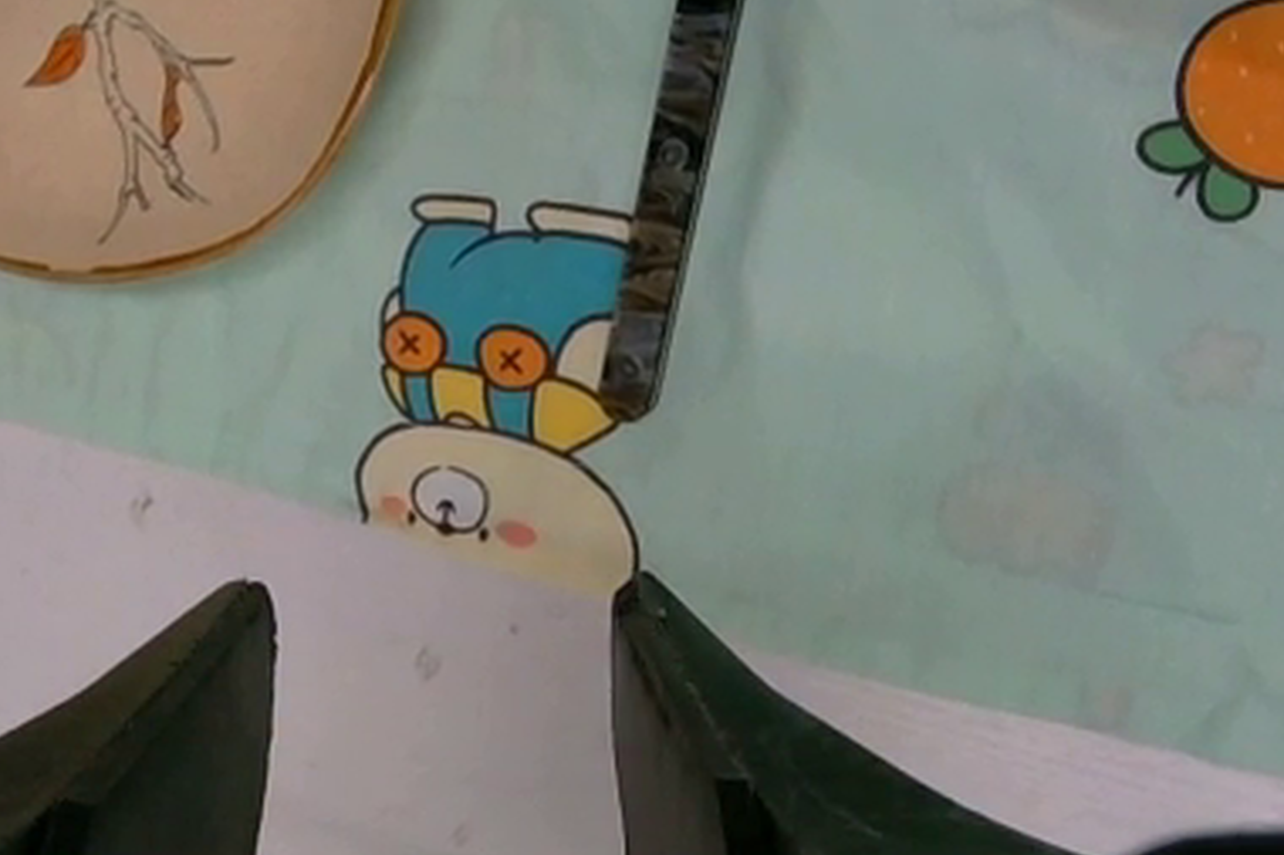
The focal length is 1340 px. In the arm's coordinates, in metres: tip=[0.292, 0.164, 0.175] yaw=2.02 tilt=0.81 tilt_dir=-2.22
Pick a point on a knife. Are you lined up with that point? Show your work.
Knife: pixel (701, 49)
Going straight down, the gripper lands at: (766, 406)
Offset right in the image ≈ -0.012 m
Offset up in the image ≈ 0.072 m
Image right, in the arm's axes = (cos(yaw), sin(yaw)) = (cos(2.02), sin(2.02)) = (-0.434, 0.901)
Image up, in the arm's axes = (-sin(yaw), cos(yaw)) = (-0.901, -0.434)
Move = offset right · image right + offset up · image up = -0.012 · (-0.434, 0.901) + 0.072 · (-0.901, -0.434) = (-0.060, -0.042) m
New position = tip + move = (0.292, 0.164) + (-0.060, -0.042) = (0.232, 0.122) m
Distance to move = √((-0.060)² + (-0.042)²) = 0.073 m
Lined up (within 0.02 m)? 0.073 ≥ 0.02, so no
